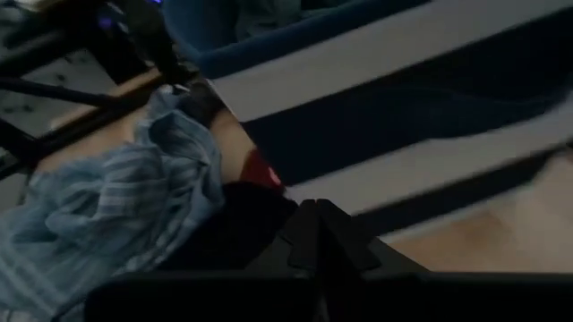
What would it take, sideways and vertically, for the arm to point at the black garment seen at (231, 238)? Answer in a sentence.
Before approaching the black garment seen at (231, 238), the arm must first move 74mm left and 133mm down.
What is the forward (approach-axis) distance from the jaw tips to the blue-striped garment seen at (114, 209)? Answer in a sentence.
Counting only the direction the gripper points, the blue-striped garment seen at (114, 209) is ahead of the jaw tips by 135mm.
What's the lateral misalignment of the blue-striped garment seen at (114, 209) relative to the jaws? Answer in a sentence.
The side offset from the fingertips to the blue-striped garment seen at (114, 209) works out to 171mm left.
